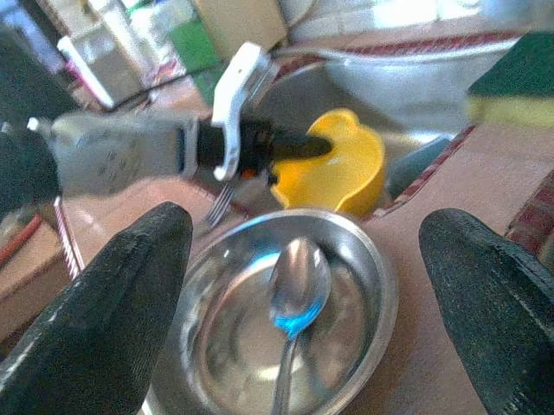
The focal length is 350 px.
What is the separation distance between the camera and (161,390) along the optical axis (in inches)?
7.07

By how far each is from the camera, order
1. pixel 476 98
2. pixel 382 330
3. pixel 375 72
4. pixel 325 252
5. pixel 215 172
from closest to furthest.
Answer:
pixel 382 330 → pixel 325 252 → pixel 476 98 → pixel 215 172 → pixel 375 72

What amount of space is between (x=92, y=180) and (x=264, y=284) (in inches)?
5.50

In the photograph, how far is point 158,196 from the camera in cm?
42.2

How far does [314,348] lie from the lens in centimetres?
17.9

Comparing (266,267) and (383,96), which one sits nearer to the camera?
(266,267)

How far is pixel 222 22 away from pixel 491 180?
1.747 ft

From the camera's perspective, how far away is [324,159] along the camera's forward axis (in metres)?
0.356

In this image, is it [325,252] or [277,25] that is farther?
[277,25]

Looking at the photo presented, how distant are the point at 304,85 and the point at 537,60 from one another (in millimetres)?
392

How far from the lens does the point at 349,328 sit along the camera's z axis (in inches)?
7.08

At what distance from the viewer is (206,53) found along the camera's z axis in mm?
557

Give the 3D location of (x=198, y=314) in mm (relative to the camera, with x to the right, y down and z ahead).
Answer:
(-50, 73, 225)

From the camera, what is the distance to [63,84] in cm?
67.4

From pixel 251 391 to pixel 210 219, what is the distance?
0.544 ft

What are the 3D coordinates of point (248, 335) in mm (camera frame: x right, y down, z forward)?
(-16, 81, 210)

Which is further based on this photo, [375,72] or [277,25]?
[277,25]

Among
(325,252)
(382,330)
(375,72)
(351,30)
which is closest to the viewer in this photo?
(382,330)

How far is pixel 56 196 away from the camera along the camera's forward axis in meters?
0.232

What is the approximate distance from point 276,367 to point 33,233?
85.2cm

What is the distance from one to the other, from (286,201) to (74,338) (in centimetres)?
27.3

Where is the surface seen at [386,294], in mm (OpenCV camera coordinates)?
(52, 43, 162)

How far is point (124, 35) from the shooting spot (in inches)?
37.34
